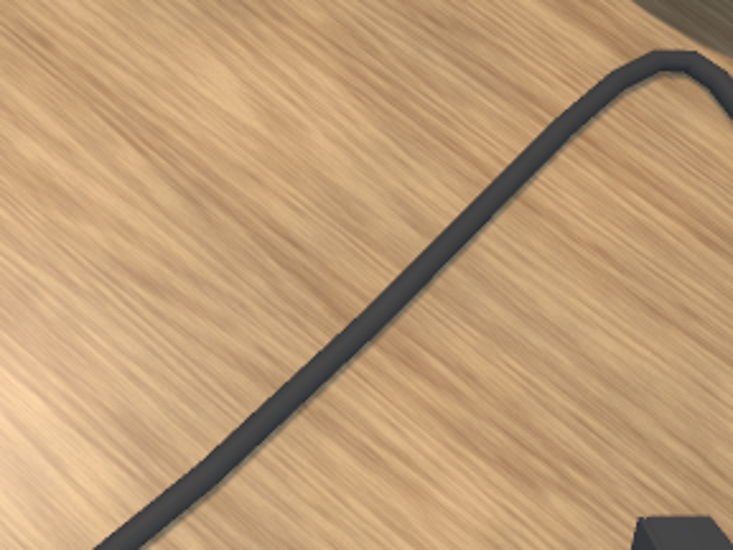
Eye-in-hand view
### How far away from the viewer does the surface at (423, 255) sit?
22.6 centimetres

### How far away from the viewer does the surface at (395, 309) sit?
22.0 centimetres

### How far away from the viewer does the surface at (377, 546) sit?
20.4 centimetres

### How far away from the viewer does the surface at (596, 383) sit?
23.0 centimetres

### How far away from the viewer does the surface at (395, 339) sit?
22.2 centimetres

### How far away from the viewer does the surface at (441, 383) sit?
22.1 centimetres

